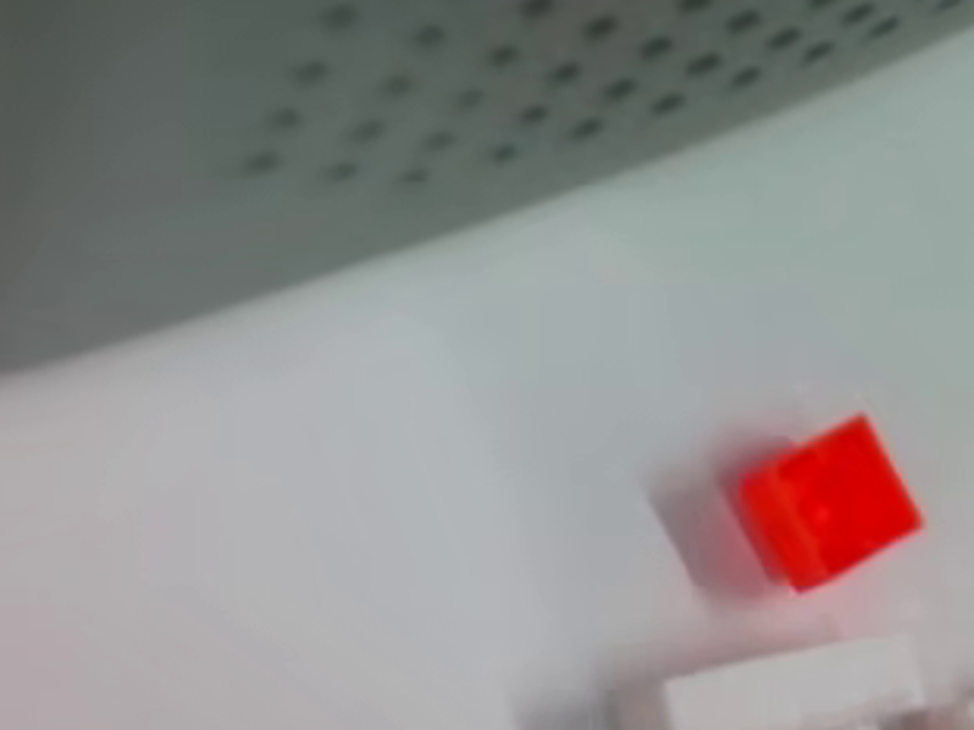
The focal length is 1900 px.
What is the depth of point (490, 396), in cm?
22.9
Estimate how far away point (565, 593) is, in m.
0.223
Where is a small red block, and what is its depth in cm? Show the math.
Position in the image: (831, 502)
Edges: (760, 542), (894, 468)
Apparent span = sqrt((894 - 760)^2 + (542 - 468)^2) = 153 px
True span: about 1.9 cm
Distance = focal length * true span / apparent span = 1900 * 1.9 / 153 = 23.6 cm
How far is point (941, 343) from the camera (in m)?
0.255
